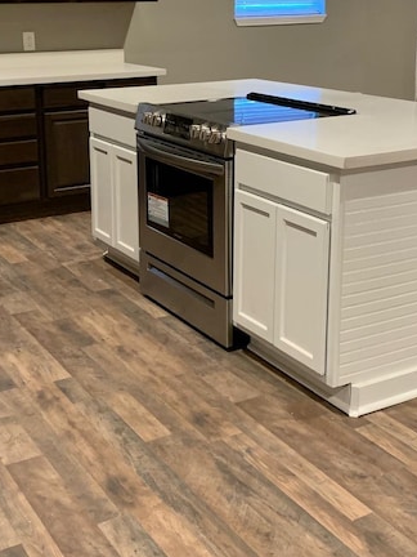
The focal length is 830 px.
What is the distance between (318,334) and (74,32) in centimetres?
350

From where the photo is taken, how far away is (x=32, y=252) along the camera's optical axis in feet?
14.7

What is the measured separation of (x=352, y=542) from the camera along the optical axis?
2219mm

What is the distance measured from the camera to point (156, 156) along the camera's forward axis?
3.48 m

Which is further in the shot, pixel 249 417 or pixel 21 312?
pixel 21 312

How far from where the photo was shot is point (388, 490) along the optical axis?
7.98 feet

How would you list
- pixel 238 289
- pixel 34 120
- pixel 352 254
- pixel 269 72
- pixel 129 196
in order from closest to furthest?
pixel 352 254 → pixel 238 289 → pixel 129 196 → pixel 34 120 → pixel 269 72

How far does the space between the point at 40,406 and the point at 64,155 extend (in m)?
2.46

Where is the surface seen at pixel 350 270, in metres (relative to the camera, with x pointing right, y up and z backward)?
(0.45, 0.03, -2.66)

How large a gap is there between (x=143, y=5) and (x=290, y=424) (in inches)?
150

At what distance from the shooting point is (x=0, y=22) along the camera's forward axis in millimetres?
5177

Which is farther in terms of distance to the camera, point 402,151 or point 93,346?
point 93,346

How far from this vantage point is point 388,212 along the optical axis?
2673 mm

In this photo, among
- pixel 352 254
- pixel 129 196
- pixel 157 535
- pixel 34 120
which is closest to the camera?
pixel 157 535

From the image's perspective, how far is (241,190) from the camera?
301 centimetres

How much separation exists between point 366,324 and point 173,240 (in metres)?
1.04

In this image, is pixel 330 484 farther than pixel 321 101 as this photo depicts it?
No

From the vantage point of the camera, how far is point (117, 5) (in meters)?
5.56

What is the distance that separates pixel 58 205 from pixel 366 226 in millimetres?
2918

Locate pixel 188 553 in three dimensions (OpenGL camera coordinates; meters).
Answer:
(-0.05, -0.68, -2.17)

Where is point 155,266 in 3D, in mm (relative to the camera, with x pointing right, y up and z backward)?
(-237, 57, -3702)

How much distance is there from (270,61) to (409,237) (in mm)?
3916

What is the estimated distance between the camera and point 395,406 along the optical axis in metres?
2.89
